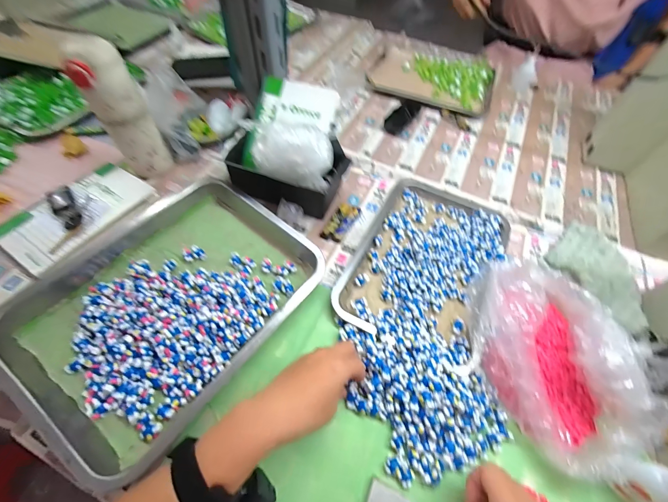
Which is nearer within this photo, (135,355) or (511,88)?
(135,355)

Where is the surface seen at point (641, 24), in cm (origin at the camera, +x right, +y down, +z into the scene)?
(87.3, -64.1, 84.9)

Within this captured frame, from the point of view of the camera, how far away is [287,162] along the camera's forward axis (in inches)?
17.30

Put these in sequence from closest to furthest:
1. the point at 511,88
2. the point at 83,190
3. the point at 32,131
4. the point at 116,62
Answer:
the point at 116,62 < the point at 83,190 < the point at 32,131 < the point at 511,88

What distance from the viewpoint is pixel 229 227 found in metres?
0.499

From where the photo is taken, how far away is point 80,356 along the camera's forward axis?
1.196 feet

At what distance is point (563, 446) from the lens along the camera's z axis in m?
0.320

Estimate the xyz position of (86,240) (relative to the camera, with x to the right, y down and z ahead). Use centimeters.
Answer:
(-37.8, -1.6, 45.8)

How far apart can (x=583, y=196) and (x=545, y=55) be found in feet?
2.015

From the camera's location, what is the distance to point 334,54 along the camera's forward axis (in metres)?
0.843

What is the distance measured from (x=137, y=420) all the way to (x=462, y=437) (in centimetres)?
36.6

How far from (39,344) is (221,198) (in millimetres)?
305

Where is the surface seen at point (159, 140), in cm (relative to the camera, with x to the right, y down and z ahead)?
(-30.3, -19.2, 52.0)

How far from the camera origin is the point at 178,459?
9.97 inches

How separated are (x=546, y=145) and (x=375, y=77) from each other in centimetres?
45.5

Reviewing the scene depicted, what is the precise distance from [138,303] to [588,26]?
120.6cm

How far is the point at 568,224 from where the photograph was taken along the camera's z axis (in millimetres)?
547

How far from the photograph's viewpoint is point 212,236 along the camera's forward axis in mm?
486

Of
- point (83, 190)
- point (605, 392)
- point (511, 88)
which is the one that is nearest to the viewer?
point (605, 392)

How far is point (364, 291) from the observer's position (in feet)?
1.493

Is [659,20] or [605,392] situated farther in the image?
[659,20]

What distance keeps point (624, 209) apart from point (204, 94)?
906mm

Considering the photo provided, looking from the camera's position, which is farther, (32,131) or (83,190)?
(32,131)
